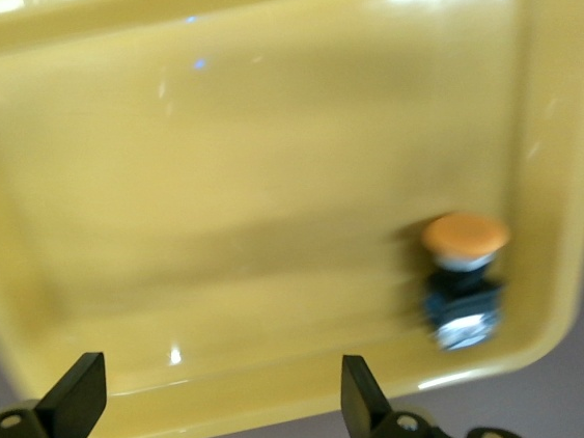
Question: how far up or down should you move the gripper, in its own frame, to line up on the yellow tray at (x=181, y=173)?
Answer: up by 0.077 m

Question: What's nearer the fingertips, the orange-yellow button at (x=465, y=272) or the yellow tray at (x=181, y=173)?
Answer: the yellow tray

